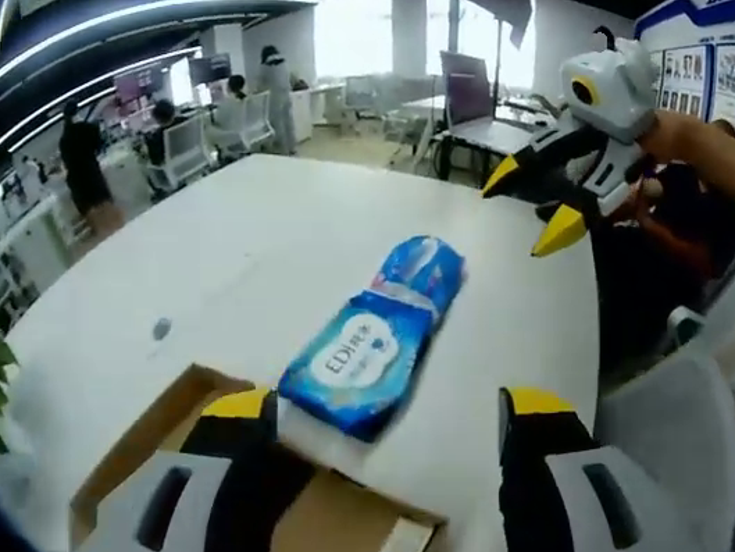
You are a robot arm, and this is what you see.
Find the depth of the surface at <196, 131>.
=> 202.9 centimeters from the camera.
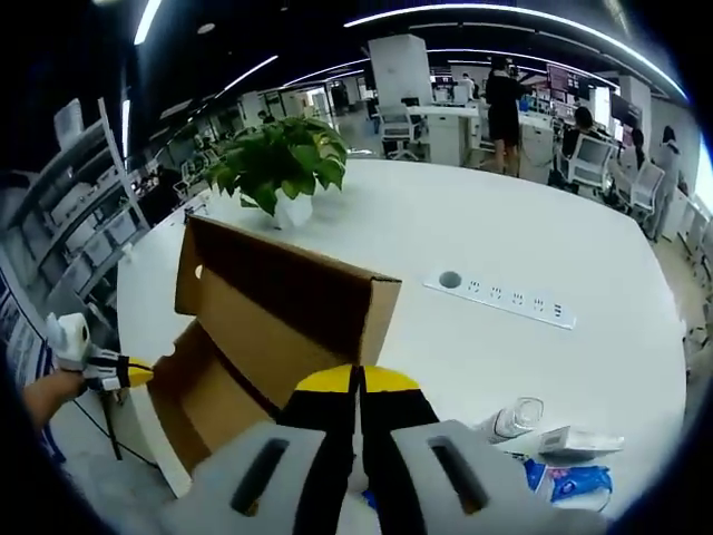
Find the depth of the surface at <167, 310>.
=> 46.4 centimeters from the camera.
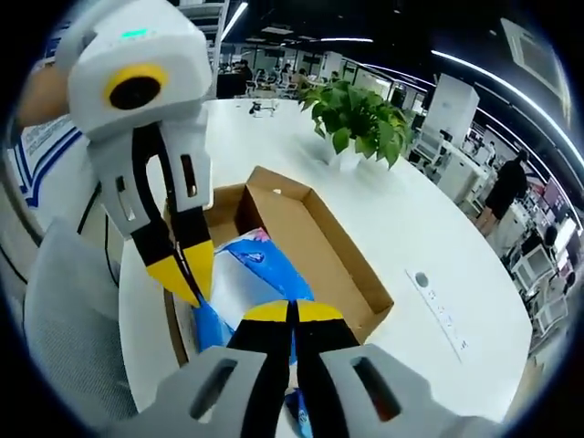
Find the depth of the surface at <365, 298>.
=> 29.4 centimeters from the camera.
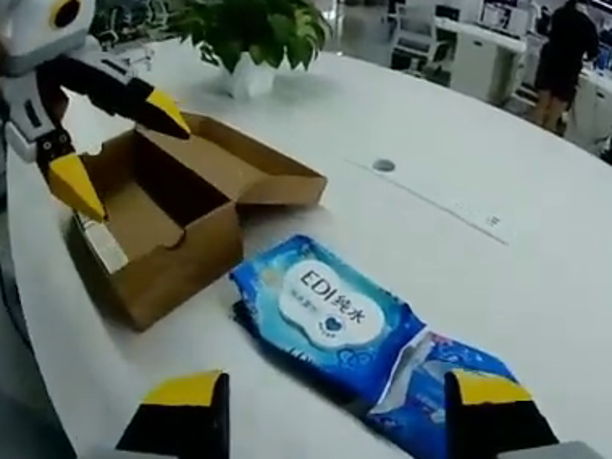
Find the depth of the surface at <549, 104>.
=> 196.8 centimeters from the camera.
